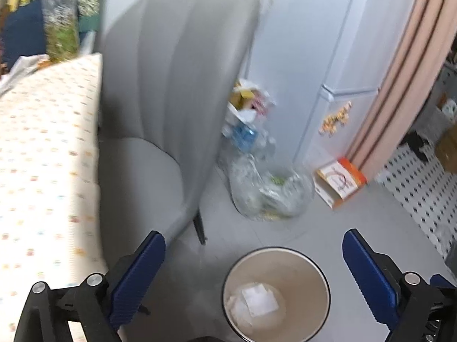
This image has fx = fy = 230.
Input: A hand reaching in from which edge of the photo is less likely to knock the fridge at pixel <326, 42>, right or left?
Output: left
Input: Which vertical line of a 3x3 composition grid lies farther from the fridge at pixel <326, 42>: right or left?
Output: left
